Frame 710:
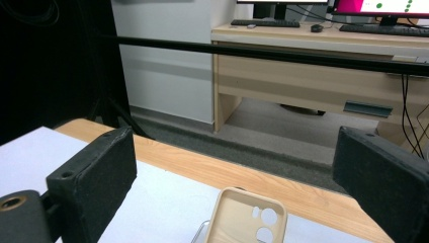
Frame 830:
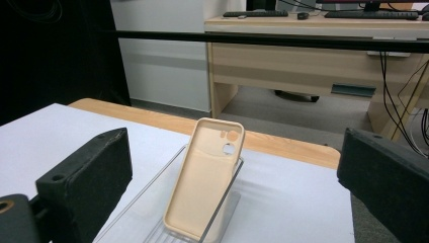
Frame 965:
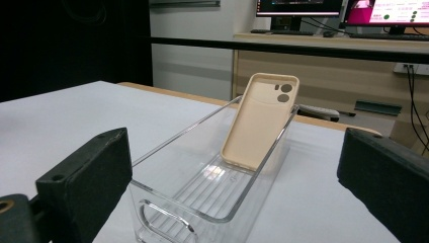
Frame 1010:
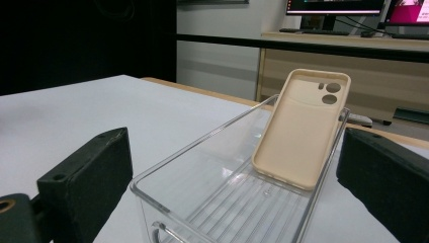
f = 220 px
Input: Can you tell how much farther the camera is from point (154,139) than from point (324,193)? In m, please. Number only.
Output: 0.100
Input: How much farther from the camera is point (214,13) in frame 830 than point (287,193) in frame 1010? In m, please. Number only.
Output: 1.266
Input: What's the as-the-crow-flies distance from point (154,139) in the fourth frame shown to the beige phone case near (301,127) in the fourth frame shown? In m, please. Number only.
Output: 0.211
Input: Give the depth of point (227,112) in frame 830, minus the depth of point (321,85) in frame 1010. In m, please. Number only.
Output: 1.603
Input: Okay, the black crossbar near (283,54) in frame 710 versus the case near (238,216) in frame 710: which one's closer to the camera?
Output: case
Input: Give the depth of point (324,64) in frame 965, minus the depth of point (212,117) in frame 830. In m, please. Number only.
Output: -0.473
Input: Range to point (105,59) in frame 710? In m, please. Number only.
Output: 1.445
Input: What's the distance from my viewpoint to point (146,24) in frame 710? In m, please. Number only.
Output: 1.473
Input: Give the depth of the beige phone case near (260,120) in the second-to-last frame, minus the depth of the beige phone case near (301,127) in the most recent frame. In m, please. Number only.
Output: 0.059
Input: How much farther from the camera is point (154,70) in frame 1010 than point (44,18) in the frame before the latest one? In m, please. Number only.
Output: 0.385
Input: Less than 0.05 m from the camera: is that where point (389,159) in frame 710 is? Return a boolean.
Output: False
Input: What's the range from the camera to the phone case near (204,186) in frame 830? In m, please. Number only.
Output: 0.308
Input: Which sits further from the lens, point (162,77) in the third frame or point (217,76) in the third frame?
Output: point (162,77) in the third frame
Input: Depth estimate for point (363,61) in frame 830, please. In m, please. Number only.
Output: 1.160
